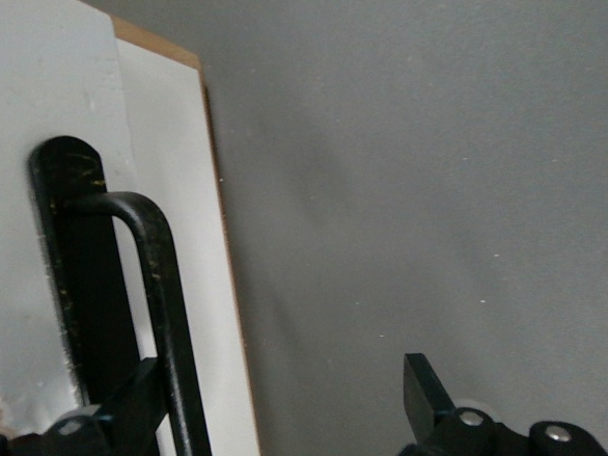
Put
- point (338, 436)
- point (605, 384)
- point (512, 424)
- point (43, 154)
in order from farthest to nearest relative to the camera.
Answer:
point (338, 436)
point (512, 424)
point (605, 384)
point (43, 154)

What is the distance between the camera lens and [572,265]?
0.808ft

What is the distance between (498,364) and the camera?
0.881ft

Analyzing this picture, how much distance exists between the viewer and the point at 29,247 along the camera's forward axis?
13.0 cm

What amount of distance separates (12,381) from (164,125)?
0.156 meters

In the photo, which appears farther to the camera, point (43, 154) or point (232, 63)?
point (232, 63)

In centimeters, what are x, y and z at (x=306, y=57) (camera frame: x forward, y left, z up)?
(26.8, -0.2, 11.4)

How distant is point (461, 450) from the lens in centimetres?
9.1

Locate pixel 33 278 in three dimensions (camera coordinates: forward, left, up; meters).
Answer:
(0.130, 0.087, -0.016)

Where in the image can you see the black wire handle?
(160, 287)

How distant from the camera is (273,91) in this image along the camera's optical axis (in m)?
0.278

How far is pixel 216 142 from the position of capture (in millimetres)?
296

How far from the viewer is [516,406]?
270 mm

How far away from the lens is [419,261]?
0.271 metres

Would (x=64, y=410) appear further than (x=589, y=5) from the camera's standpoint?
No

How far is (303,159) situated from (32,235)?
0.592 feet

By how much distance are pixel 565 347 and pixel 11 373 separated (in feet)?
0.961

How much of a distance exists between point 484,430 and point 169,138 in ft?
0.708
